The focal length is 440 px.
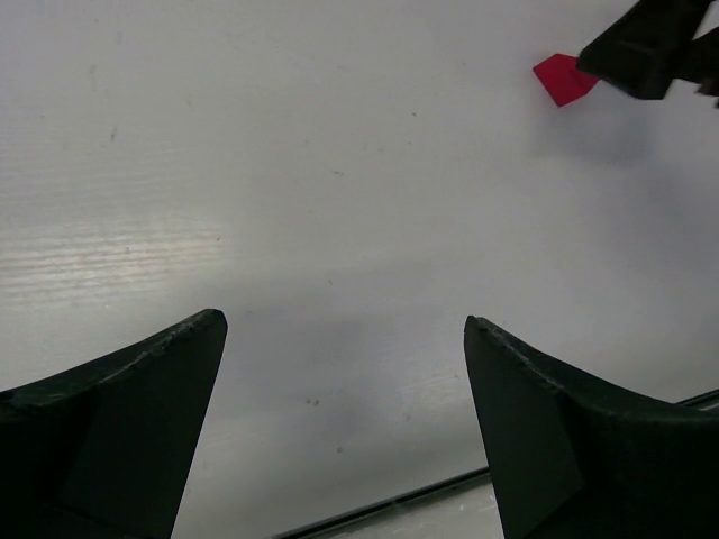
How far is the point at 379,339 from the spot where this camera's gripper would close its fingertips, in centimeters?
17.6

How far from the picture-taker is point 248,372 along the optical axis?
0.955ft

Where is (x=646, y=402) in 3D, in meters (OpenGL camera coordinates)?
(0.050, -0.022, -0.075)

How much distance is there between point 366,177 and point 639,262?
0.277m

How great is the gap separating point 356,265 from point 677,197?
0.339 m

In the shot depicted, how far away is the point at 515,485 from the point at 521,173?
12.32 inches

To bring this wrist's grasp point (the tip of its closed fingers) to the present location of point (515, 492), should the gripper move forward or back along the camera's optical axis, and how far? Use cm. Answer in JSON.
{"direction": "back", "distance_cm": 4.9}

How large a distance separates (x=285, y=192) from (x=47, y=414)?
0.809 ft

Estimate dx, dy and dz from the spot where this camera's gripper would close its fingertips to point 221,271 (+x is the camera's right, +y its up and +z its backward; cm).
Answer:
(-8.3, 1.8, -13.7)

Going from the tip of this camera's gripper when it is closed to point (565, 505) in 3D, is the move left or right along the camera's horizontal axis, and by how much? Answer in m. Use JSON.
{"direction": "right", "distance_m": 0.042}

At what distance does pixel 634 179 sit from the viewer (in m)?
0.408

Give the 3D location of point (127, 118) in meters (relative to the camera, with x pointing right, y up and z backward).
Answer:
(-0.143, 0.096, -0.270)

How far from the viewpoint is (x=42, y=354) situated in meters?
0.253

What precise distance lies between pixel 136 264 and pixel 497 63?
0.315 meters

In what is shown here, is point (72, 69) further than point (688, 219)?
No

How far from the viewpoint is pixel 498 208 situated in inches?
14.08

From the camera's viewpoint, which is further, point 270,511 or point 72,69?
point 270,511

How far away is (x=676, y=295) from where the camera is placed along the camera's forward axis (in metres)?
0.423

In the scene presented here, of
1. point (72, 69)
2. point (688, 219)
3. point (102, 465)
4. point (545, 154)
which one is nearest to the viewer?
point (102, 465)

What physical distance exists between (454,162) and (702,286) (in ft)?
0.985

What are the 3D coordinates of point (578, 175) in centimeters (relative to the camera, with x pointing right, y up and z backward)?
(19.2, 8.6, -38.6)

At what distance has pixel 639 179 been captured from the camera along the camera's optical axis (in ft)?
1.346

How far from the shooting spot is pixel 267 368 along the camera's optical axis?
29.5cm

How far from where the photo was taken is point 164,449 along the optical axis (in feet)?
0.351

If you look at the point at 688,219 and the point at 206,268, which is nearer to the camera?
the point at 206,268

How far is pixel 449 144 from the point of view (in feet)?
1.128

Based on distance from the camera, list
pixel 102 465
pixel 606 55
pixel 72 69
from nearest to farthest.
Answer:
pixel 102 465 → pixel 72 69 → pixel 606 55
